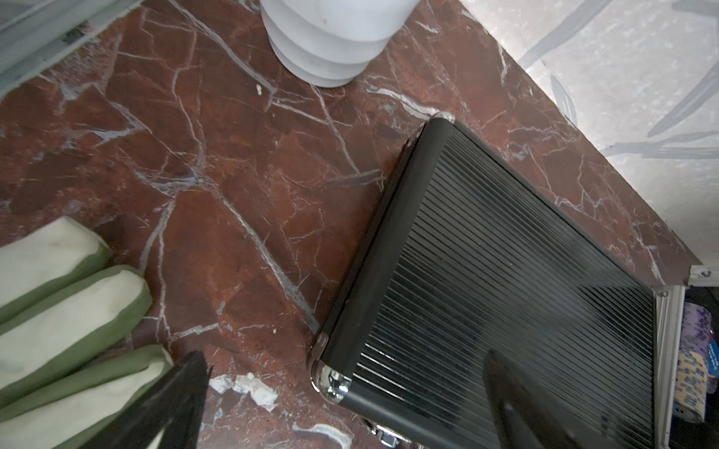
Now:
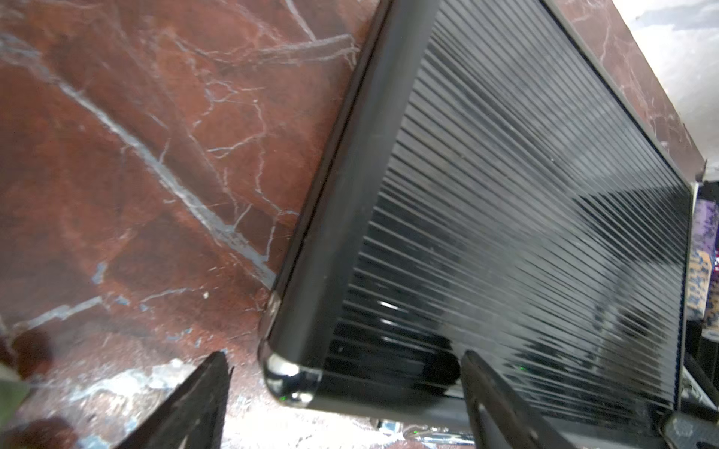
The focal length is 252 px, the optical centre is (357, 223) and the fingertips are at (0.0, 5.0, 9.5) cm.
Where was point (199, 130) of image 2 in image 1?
[286, 226]
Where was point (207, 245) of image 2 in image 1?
[280, 298]
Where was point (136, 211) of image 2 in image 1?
[245, 272]
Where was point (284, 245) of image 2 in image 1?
[326, 303]
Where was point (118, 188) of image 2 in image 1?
[239, 258]
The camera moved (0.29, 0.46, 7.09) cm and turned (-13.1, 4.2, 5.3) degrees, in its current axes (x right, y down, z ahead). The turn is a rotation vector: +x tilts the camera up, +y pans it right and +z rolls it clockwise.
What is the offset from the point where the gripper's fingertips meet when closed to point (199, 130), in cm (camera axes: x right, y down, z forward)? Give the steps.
Same point in image 1: (286, 226)
Lens distortion: small
Corrected for the turn = (286, 226) rotated by (13.1, -4.2, -5.3) degrees = (262, 175)
Disparity in x = 262 - 199 = 63 px
Pixels from centre = 262 - 357 = -95 px
Depth = (focal length × move right - pixels from centre × move ahead) / disparity = (252 × 0.29 - (-95) × 7.09) / 63 = (73.08 - (-673.55)) / 63 = 746.63 / 63 = 11.9 cm
Right of the camera ≈ -7.5 cm
Down from the camera ≈ -4.1 cm
Offset = (right, down, depth) - fingertips = (-7.5, -4.1, 11.9) - (0.0, 5.0, 9.5) = (-7.5, -9.1, 2.4) cm
Would the fingertips close on that exact spot? no
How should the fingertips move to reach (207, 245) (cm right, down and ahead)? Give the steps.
Same point in image 1: (280, 298)
Lens distortion: small
Corrected for the turn = (280, 298) rotated by (13.1, -4.2, -5.3) degrees = (268, 247)
Disparity in x = 268 - 207 = 61 px
Pixels from centre = 268 - 357 = -89 px
Depth = (focal length × move right - pixels from centre × move ahead) / disparity = (252 × 0.29 - (-89) × 7.09) / 61 = (73.08 - (-631.01)) / 61 = 704.09 / 61 = 11.5 cm
Right of the camera = (x - centre x) × depth / focal length = (207 - 357) × 11.5 / 252 = -6.8 cm
Down from the camera = (y - centre y) × depth / focal length = (245 - 223) × 11.5 / 252 = 1.0 cm
Offset = (right, down, depth) - fingertips = (-6.8, 1.0, 11.5) - (0.0, 5.0, 9.5) = (-6.8, -4.0, 2.0) cm
Would the fingertips close on that exact spot? no
